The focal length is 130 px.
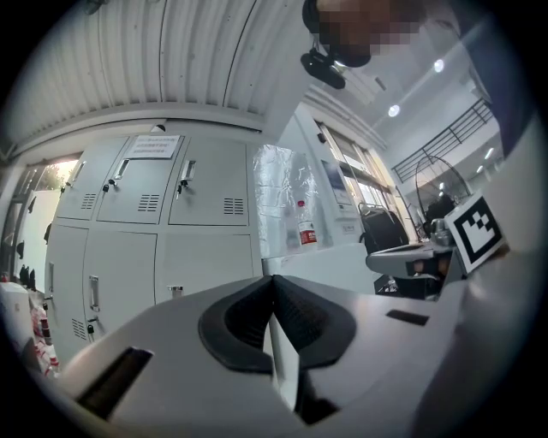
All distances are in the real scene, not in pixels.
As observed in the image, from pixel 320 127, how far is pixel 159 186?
405.9 centimetres

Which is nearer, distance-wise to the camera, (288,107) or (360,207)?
(288,107)

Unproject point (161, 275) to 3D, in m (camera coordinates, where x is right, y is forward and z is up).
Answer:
(-0.307, 0.271, -0.165)

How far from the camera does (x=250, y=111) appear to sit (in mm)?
1302

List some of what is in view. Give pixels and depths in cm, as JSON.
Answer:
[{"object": "plastic-wrapped panel", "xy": [278, 198], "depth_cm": 62.8}]

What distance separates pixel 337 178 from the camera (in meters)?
1.632

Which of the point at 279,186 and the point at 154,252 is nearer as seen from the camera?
the point at 154,252

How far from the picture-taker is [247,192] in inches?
18.89

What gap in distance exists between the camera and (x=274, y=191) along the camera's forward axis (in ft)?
2.076

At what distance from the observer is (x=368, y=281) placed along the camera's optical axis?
19.05 inches

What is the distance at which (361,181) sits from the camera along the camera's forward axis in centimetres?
270.5

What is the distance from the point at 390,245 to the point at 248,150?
1.776m

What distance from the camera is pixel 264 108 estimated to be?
128.2 cm

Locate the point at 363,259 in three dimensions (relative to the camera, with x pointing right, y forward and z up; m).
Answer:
(0.427, 0.519, -0.210)

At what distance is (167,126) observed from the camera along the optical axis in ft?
3.096

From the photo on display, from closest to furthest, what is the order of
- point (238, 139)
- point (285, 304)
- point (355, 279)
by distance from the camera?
point (285, 304)
point (355, 279)
point (238, 139)

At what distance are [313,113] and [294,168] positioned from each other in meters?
3.719

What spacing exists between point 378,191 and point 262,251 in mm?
4052
